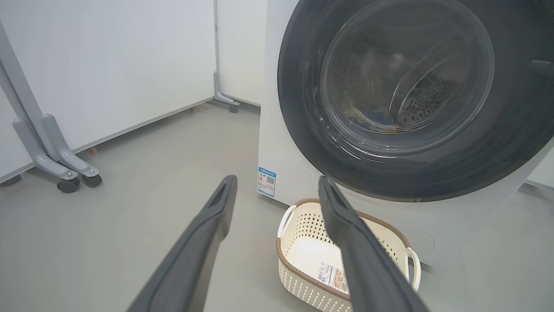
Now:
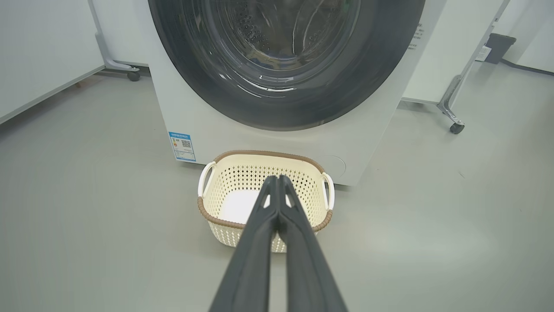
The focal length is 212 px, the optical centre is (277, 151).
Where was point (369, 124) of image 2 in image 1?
[473, 209]
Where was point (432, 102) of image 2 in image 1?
[548, 187]
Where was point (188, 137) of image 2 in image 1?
[274, 175]
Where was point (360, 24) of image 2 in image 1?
[480, 109]
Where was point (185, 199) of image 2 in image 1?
[258, 233]
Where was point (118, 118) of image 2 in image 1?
[217, 142]
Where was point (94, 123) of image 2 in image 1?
[198, 143]
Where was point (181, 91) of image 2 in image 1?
[281, 137]
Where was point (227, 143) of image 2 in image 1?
[308, 190]
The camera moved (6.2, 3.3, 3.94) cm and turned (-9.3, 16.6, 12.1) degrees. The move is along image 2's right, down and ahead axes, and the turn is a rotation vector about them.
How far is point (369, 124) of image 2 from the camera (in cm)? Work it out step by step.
Match in image 1: (473, 209)
Lens distortion: too large to triangulate
Depth ≈ 51.1 cm
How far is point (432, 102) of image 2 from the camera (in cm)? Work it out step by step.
Match in image 1: (548, 187)
Lens distortion: too large to triangulate
Depth ≈ 112.0 cm
